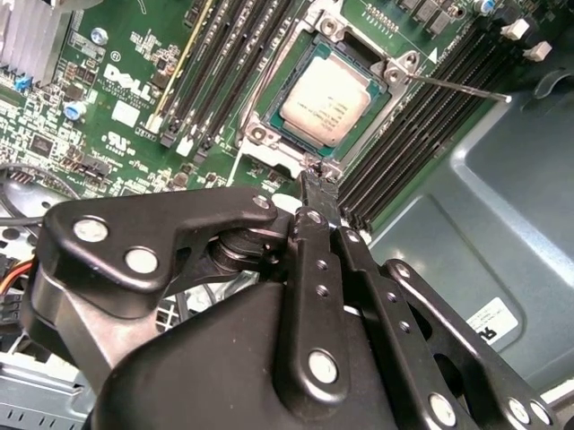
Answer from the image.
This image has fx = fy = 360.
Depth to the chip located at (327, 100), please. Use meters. around 0.202m
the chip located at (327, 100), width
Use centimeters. around 4.2cm
